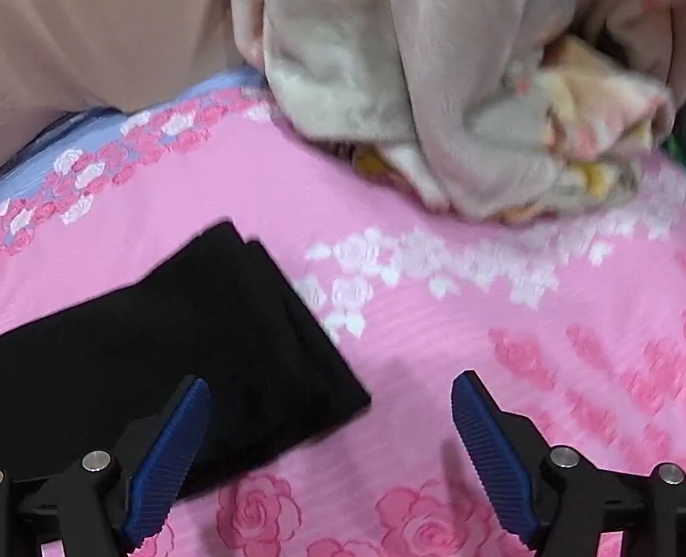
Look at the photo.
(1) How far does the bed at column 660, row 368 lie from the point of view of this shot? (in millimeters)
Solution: roughly 184 mm
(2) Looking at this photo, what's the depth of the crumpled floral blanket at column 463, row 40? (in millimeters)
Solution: roughly 177 mm
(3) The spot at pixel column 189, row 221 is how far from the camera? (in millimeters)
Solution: roughly 259 mm
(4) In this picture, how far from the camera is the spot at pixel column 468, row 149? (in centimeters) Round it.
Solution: roughly 22 cm
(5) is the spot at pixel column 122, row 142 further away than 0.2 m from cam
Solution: yes
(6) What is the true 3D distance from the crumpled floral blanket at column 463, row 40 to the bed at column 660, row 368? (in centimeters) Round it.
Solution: roughly 22 cm
